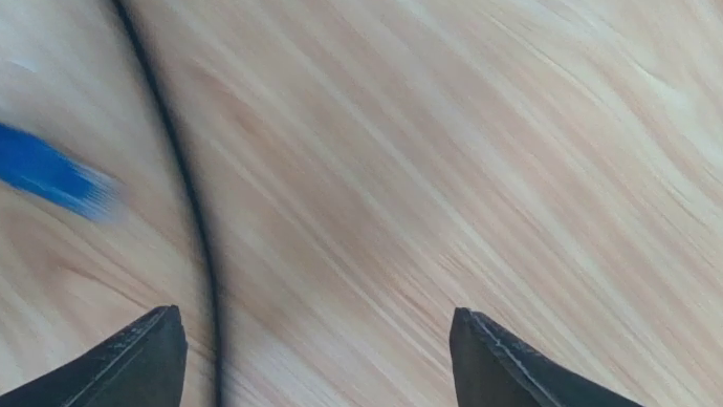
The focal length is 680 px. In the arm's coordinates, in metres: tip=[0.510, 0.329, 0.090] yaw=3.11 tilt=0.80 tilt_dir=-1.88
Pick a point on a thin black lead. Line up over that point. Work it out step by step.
Thin black lead: pixel (190, 185)
Going straight down, the gripper lands at: (270, 280)
Gap right in the picture ≈ -0.023 m
Gap up in the picture ≈ 0.029 m
Picture right, in the arm's axes = (cos(yaw), sin(yaw)) = (cos(3.11), sin(3.11)) = (-1.000, 0.032)
Picture up, in the arm's axes = (-sin(yaw), cos(yaw)) = (-0.032, -1.000)
Move = gap right × picture right + gap up × picture up = -0.023 × (-1.000, 0.032) + 0.029 × (-0.032, -1.000) = (0.022, -0.030) m
New position = tip + move = (0.510, 0.329) + (0.022, -0.030) = (0.532, 0.299) m
Length of the move = √(0.022² + (-0.030)²) = 0.037 m
Lined up before the move (within 0.02 m)? 0.037 ≥ 0.02, so no
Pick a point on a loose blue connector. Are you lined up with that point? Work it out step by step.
Loose blue connector: pixel (29, 167)
Going straight down, the gripper lands at: (270, 280)
Gap right in the picture ≈ -0.065 m
Gap up in the picture ≈ 0.035 m
Picture right, in the arm's axes = (cos(yaw), sin(yaw)) = (cos(3.11), sin(3.11)) = (-1.000, 0.032)
Picture up, in the arm's axes = (-sin(yaw), cos(yaw)) = (-0.032, -1.000)
Move = gap right × picture right + gap up × picture up = -0.065 × (-1.000, 0.032) + 0.035 × (-0.032, -1.000) = (0.064, -0.037) m
New position = tip + move = (0.510, 0.329) + (0.064, -0.037) = (0.574, 0.292) m
Length of the move = √(0.064² + (-0.037)²) = 0.074 m
Lined up (within 0.02 m)? 0.074 ≥ 0.02, so no
